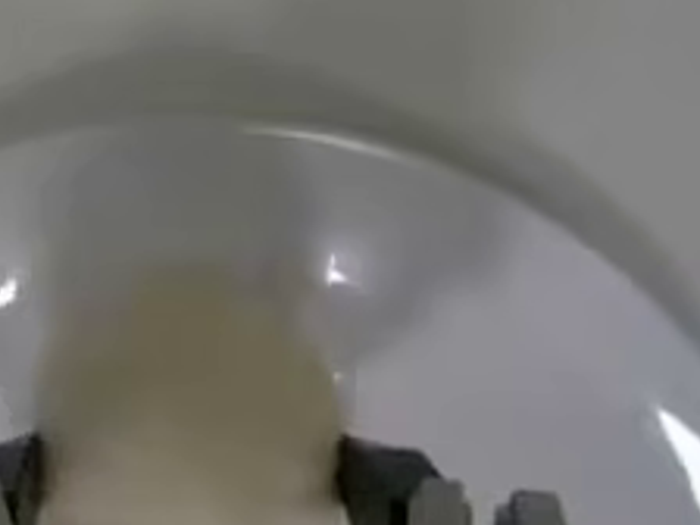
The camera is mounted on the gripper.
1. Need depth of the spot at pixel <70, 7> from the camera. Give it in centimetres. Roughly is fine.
26 centimetres
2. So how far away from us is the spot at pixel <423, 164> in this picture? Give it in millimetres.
259 millimetres
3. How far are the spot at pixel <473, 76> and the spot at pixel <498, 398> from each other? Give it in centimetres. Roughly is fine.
9 centimetres
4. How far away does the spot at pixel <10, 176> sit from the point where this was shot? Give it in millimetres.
223 millimetres
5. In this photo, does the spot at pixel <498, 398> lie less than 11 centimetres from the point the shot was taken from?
no
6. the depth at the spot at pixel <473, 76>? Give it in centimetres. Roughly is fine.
29 centimetres
